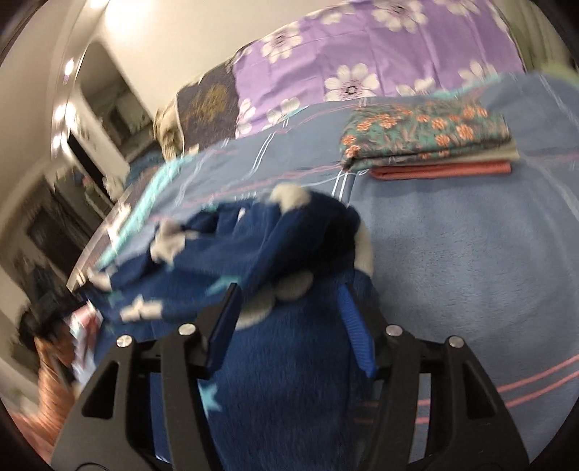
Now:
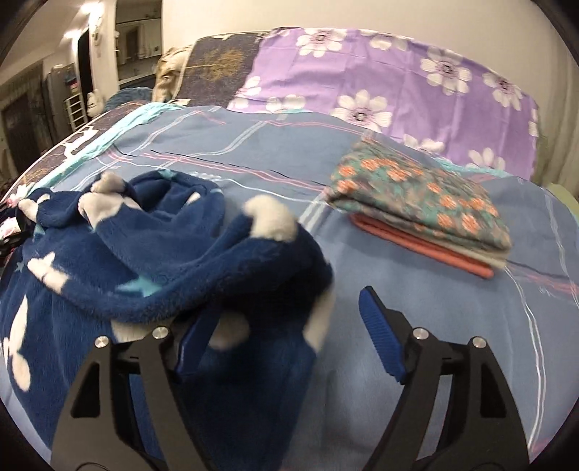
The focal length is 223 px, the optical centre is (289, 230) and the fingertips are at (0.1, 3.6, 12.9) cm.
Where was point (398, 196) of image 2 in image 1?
[397, 139]
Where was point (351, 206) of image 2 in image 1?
[364, 165]
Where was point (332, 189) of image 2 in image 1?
[343, 159]
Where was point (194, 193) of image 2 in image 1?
[241, 213]
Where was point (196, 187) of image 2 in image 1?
[239, 205]
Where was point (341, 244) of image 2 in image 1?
[370, 198]
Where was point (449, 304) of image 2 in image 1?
[481, 207]
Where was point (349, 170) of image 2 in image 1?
[351, 138]
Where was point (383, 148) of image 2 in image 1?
[374, 107]
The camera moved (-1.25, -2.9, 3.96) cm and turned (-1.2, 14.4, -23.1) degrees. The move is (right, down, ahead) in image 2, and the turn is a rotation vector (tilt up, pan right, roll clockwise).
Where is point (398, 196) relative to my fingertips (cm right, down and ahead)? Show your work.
Same point in image 1: (397, 139)
Lens distortion: too large to triangulate
Depth by eye ≈ 20.3 cm
Right of the camera ≈ 11.0 cm
Down from the camera ≈ -3.4 cm
From the fingertips = (right, down, depth) − fingertips = (11.0, -3.4, 20.3) − (0.1, 3.6, 12.9) = (10.9, -7.0, 7.4) cm
Would the fingertips close on that exact spot? no
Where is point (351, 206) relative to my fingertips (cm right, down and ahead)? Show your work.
Same point in image 1: (364, 165)
Lens distortion: too large to triangulate
Depth by eye ≈ 21.9 cm
Right of the camera = (x − centre x) × depth / focal length = (351 − 289) × 21.9 / 223 = 6.1 cm
Down from the camera = (y − centre y) × depth / focal length = (206 − 230) × 21.9 / 223 = -2.4 cm
From the fingertips = (right, down, depth) − fingertips = (6.1, -2.4, 21.9) − (0.1, 3.6, 12.9) = (6.0, -6.0, 9.0) cm
Would the fingertips close on that exact spot? no
